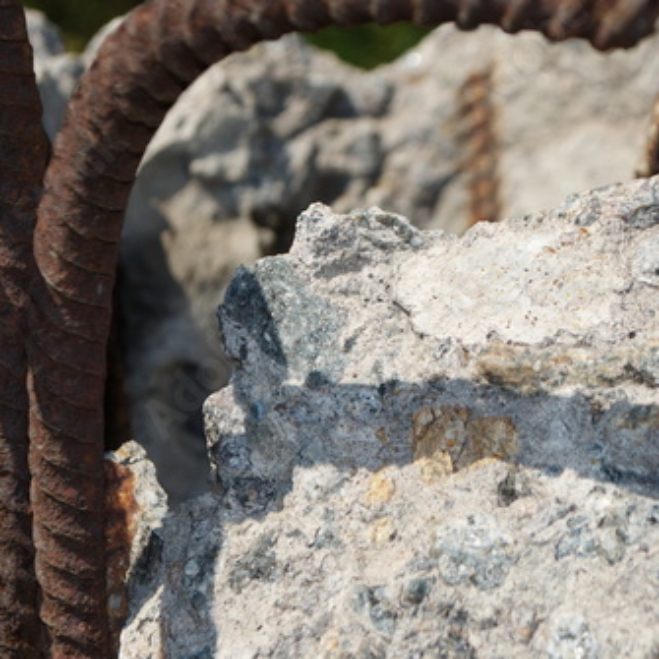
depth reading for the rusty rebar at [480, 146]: 91.7 centimetres
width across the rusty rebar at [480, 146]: 1.7 centimetres
